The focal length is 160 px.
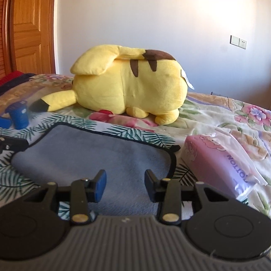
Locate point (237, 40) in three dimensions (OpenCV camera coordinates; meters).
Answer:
(0.944, -0.850, 0.965)

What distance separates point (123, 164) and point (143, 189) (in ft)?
0.23

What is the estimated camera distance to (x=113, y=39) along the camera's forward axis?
4.242 feet

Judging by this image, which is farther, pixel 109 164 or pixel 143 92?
pixel 143 92

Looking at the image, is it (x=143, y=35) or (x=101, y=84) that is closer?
(x=101, y=84)

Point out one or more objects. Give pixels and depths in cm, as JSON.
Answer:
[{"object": "pink wrapped pack", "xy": [221, 165], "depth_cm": 22.3}]

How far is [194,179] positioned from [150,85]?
11.33 inches

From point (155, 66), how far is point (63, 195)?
1.417 ft

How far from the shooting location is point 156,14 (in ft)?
3.48

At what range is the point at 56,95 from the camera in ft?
1.46

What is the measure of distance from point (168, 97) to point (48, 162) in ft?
1.15

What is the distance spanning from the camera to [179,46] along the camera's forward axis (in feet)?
3.89

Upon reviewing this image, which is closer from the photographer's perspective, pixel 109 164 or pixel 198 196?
pixel 198 196

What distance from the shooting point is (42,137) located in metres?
0.31

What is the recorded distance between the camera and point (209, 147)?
0.846 ft

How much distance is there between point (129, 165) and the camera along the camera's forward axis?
0.909 feet

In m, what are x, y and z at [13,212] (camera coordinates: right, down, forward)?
(-0.054, 0.035, 0.046)

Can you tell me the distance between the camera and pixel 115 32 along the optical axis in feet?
4.08
